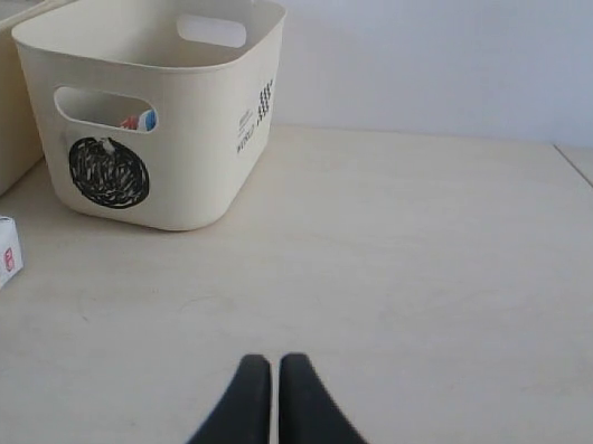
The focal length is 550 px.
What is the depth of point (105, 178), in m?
0.435
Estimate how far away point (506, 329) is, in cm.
39.8
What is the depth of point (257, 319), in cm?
38.6
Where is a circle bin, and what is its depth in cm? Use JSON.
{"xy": [189, 156], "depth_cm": 41.5}
